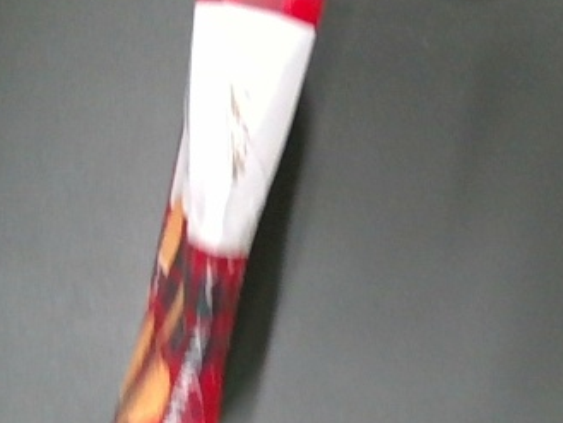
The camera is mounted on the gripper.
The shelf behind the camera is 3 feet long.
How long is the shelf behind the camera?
3 feet
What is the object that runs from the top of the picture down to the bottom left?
It is a package, seen from a narrow side.
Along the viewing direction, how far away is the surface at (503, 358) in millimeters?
319 millimetres
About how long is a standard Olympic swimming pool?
50 meters
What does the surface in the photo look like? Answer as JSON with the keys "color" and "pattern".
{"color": "dark gray", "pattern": "plain"}
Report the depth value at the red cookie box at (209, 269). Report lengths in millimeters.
203 millimetres
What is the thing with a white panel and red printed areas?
A product package
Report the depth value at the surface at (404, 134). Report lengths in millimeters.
311 millimetres
